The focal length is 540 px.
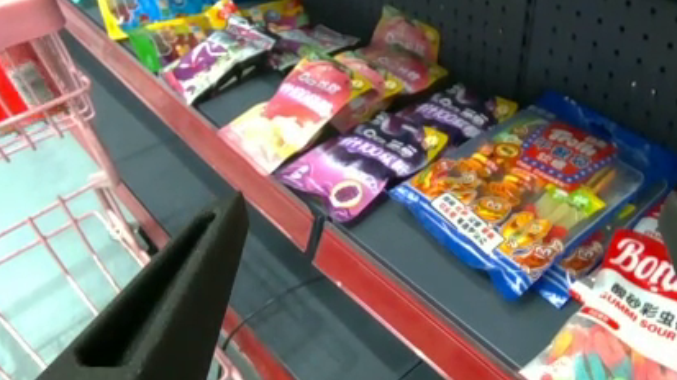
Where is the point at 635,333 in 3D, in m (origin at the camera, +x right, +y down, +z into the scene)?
(0.209, 0.101, 0.351)

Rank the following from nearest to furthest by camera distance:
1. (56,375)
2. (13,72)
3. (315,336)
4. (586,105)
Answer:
(56,375)
(13,72)
(586,105)
(315,336)

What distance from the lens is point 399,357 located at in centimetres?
85.0

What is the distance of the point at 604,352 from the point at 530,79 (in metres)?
0.352

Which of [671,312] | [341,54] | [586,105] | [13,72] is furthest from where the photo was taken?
[341,54]

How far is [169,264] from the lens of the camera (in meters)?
0.104

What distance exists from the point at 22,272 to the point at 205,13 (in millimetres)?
770

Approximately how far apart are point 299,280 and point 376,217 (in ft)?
1.684

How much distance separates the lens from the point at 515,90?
2.076ft

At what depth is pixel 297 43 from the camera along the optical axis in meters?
0.803

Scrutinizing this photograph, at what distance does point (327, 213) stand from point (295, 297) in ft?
1.586

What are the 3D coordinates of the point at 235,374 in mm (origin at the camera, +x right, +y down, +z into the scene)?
(-157, 289, 854)

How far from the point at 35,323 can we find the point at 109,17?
655 millimetres

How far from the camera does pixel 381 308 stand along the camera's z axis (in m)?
0.469

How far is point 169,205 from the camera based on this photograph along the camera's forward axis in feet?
3.858

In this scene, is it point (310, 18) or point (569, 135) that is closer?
point (569, 135)

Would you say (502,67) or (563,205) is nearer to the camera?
(563,205)

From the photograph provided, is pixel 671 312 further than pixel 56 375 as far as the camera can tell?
Yes

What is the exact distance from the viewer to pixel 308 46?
79.7cm

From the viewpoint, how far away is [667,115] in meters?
0.488

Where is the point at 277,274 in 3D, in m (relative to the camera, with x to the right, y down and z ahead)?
(-0.106, 0.156, 1.008)

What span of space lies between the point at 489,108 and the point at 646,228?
0.229 m

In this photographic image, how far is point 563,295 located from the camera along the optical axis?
0.411 metres
